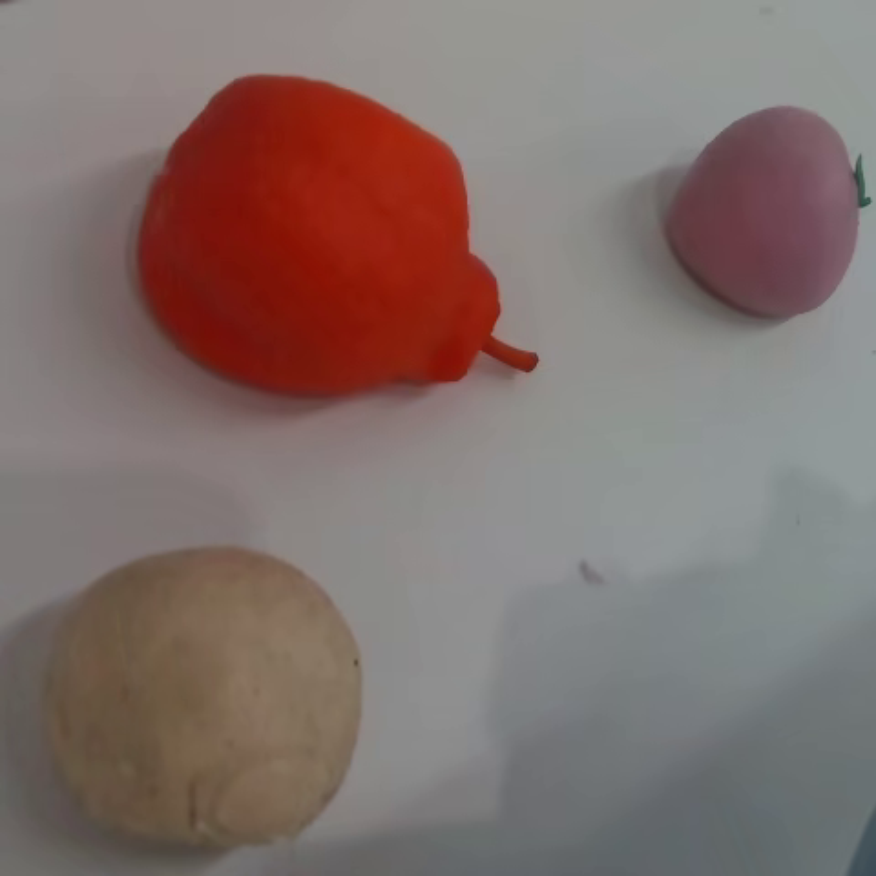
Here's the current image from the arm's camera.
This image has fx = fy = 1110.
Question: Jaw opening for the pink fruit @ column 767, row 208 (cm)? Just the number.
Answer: 5.5

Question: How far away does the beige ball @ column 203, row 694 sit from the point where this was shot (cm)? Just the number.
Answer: 20.2

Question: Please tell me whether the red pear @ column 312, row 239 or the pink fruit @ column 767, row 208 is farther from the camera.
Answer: pink fruit

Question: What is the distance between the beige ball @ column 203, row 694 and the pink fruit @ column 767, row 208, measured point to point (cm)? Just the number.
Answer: 20.5

